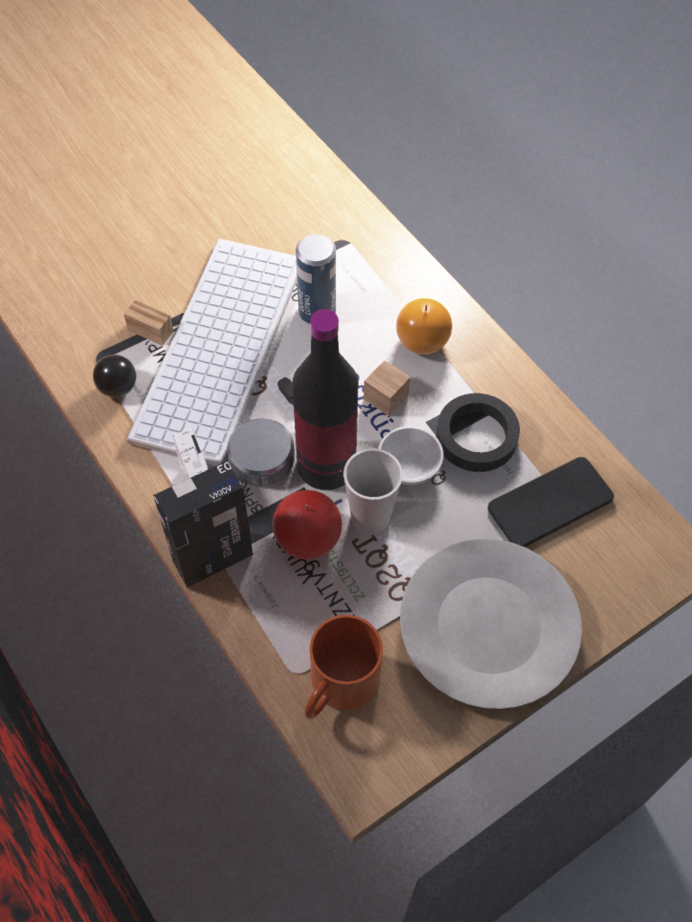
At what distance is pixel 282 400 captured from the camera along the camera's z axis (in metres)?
1.473

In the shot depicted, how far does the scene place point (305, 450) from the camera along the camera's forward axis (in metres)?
1.338

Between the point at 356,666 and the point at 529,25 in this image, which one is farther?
the point at 529,25

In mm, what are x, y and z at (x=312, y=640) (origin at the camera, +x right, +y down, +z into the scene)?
(-37, 197, 1208)

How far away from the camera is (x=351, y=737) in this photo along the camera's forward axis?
4.082ft

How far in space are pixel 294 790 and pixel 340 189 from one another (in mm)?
1078

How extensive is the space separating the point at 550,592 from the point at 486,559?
8.6 cm

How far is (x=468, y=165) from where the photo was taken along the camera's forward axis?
283.0cm

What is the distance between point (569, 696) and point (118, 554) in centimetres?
94.3

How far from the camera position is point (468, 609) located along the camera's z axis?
1318 millimetres

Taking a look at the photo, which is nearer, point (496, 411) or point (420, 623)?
point (420, 623)

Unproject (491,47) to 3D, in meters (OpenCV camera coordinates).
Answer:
(0.404, -1.150, 3.062)

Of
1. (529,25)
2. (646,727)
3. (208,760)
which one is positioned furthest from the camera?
(529,25)

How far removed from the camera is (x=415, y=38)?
121.22 inches

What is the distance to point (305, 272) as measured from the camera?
144.1cm

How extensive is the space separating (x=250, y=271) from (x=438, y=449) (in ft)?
1.295

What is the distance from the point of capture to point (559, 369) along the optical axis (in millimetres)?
2505
